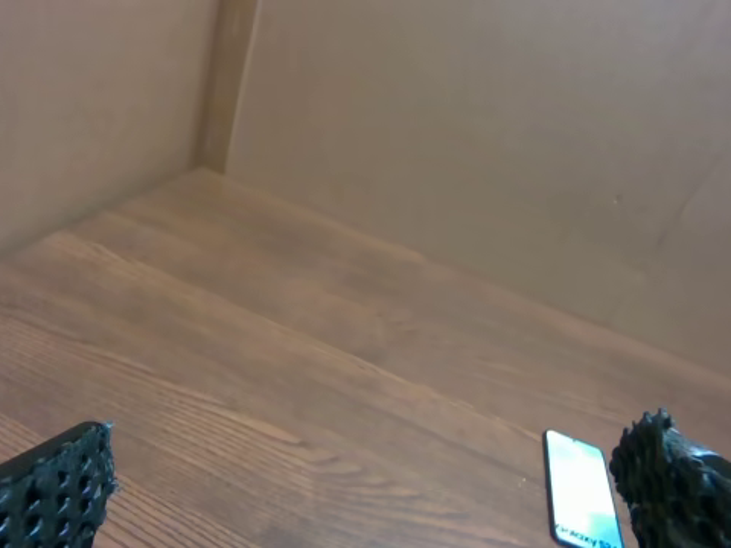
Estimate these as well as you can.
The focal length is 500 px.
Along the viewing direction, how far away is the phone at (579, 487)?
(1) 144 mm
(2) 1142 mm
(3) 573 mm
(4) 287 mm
3
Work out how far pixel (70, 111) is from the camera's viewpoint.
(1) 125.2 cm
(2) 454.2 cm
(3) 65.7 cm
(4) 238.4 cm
3
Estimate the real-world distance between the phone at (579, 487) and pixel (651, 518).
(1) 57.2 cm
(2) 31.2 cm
1
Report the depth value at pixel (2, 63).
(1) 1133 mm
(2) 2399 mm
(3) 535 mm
3
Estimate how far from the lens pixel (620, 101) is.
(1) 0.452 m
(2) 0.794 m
2
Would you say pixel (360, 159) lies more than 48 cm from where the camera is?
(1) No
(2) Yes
2
